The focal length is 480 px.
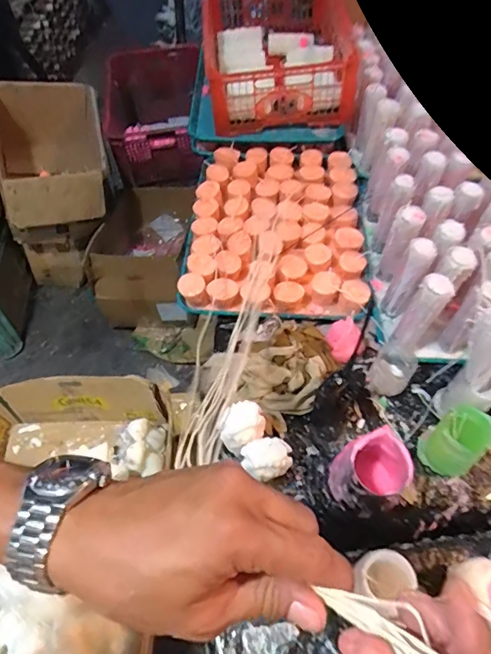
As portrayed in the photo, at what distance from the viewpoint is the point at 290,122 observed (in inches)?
43.86

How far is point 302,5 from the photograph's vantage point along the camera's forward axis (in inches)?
49.60

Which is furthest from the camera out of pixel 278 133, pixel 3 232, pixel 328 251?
pixel 3 232

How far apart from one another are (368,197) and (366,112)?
0.203 metres

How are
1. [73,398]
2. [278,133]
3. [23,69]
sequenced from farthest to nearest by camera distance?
[23,69] → [278,133] → [73,398]

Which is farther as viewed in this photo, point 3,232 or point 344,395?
point 3,232

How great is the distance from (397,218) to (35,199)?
1.125m

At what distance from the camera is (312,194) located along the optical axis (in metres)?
0.998

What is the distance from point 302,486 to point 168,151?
4.213 ft

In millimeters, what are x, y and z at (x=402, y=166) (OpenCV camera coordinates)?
(296, -303, 892)

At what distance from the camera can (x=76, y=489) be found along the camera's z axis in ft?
0.819

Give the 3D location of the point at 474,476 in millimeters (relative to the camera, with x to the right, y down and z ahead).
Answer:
(349, 228, 725)

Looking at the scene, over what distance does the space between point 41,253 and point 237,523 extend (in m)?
1.729

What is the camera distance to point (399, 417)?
2.539 feet

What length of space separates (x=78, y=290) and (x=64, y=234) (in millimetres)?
247

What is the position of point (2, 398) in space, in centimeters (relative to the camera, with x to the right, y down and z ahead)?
(-41.6, 12.3, 82.2)

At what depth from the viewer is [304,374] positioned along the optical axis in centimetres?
75.1

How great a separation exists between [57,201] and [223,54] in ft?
2.145

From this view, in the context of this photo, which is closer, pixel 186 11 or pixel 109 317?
pixel 109 317

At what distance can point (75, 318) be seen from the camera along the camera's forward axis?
1.779m

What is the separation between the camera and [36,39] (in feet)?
7.594

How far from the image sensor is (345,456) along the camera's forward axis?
2.097 feet

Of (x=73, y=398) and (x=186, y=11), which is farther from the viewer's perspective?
(x=186, y=11)
